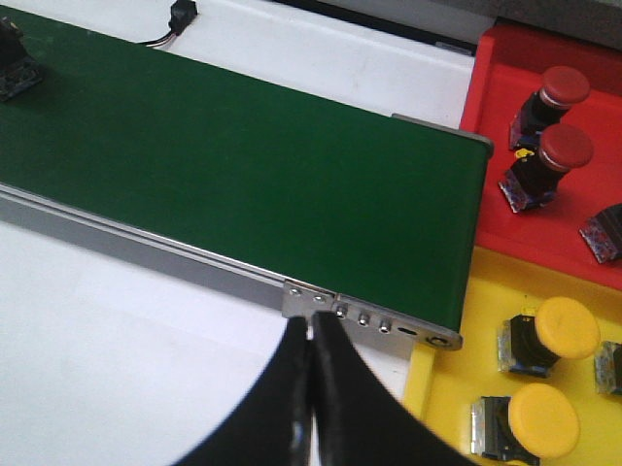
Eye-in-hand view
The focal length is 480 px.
I want to point straight at the yellow button at (542, 417). In my camera view, up or down?
Answer: down
How much more forward travel do the fingers need to be level with the red button at (567, 86)? (in inches) A rough figure will do.
Answer: 12 inches
What advance is still needed to bring the fingertips level with the yellow button at (542, 417)? (in inches) A rough figure will do.
Answer: 4 inches
Which way, and how far, should the hand shift sideways to be centered on the red button at (567, 86)? (in inches) A rough figure will do.
Answer: 8 inches right
how much the gripper must go left-right, up-down and front-back for touching the yellow tray at (448, 381)? (in inches) A rough figure will do.
Answer: 4 inches right; 6 inches down; 7 inches forward
Determine the left-right offset of the yellow button at (542, 417) from the fingertips. (in inches) A rough figure will do.
Answer: 5 inches right
